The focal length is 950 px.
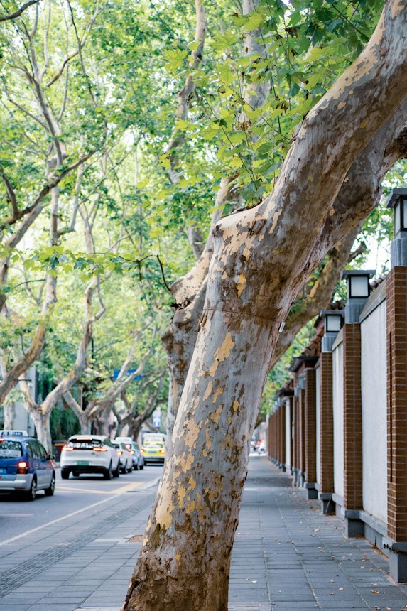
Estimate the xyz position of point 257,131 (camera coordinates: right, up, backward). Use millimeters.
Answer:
(515, 1647, -9107)

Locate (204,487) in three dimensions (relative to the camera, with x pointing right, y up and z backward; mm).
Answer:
(5, -1399, -7235)

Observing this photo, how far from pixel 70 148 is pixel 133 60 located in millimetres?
5604

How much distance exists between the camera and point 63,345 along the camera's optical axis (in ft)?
131

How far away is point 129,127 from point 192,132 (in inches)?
283

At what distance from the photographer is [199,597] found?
7.28 meters

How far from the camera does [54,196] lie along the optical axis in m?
27.4

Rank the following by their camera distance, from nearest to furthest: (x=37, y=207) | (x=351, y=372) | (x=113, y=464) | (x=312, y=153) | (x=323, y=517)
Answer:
1. (x=312, y=153)
2. (x=351, y=372)
3. (x=323, y=517)
4. (x=37, y=207)
5. (x=113, y=464)

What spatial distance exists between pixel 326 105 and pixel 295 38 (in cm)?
137

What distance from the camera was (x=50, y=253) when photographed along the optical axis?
1065 centimetres

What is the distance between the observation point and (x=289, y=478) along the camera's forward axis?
35.9 m

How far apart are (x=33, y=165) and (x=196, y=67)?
35.2 feet

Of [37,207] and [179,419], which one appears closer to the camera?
[179,419]

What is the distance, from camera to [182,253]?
125 feet

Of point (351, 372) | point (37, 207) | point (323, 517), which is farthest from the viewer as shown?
point (37, 207)

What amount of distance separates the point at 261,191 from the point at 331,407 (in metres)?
10.6

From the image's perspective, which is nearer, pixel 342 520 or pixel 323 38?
pixel 323 38

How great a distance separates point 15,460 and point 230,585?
580 inches

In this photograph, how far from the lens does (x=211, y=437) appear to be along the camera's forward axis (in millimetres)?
7269

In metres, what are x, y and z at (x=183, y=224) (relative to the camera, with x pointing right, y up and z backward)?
(-0.36, 1.49, -17.67)

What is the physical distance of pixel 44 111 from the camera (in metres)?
22.0

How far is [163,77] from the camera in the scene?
2275 centimetres

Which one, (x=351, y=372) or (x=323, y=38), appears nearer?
(x=323, y=38)
